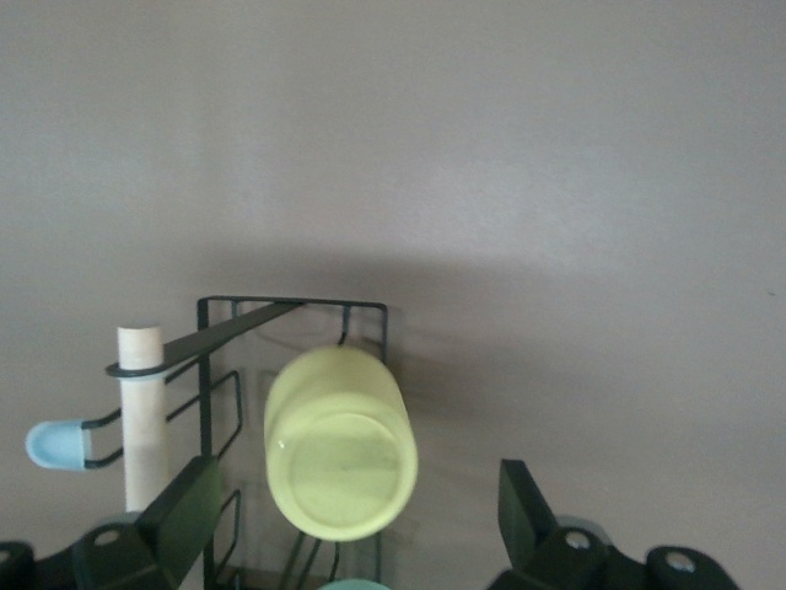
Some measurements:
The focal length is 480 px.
[request] What advance is still needed to bring the fingertips level with the yellow cup at (342, 441)? (in millimeters)
[reply] 27 mm
[request] What advance is still needed to bring the fingertips level with the holder at (235, 328)? (in millimeters)
[reply] 75 mm
[request] What advance is still needed to bring the fingertips level with the grey-tipped peg at (55, 441)? (in millimeters)
[reply] 26 mm
